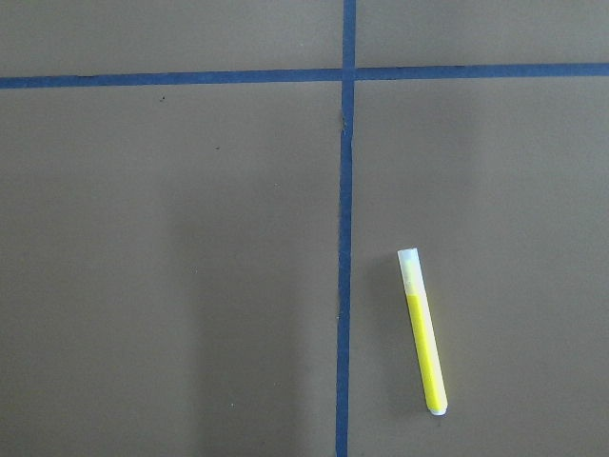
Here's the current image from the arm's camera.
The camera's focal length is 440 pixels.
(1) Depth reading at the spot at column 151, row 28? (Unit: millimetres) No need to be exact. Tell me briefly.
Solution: About 380 millimetres from the camera.
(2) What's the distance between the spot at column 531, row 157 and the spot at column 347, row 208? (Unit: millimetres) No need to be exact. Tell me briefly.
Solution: Close to 150 millimetres.
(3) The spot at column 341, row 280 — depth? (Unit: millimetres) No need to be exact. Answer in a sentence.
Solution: It's roughly 363 millimetres from the lens.
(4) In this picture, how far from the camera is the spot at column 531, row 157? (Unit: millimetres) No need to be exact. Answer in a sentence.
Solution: It's 347 millimetres away.
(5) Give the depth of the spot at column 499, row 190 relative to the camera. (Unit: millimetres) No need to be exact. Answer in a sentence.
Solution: It's roughly 349 millimetres from the lens.
